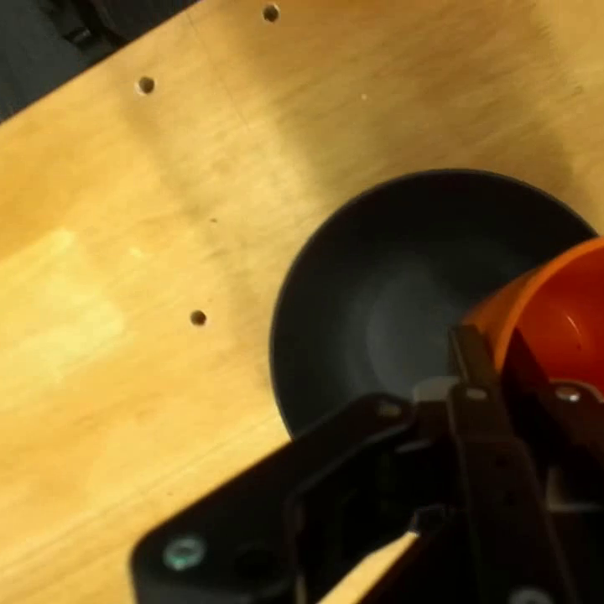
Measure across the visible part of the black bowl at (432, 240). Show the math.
Real size: about 15.2 cm
Edges: (278, 399), (512, 179)
Size in the image = sqrt((512 - 278)^2 + (399 - 179)^2) = 321 px
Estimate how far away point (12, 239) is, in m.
0.368
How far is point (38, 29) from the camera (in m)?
1.185
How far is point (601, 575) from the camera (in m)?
0.083
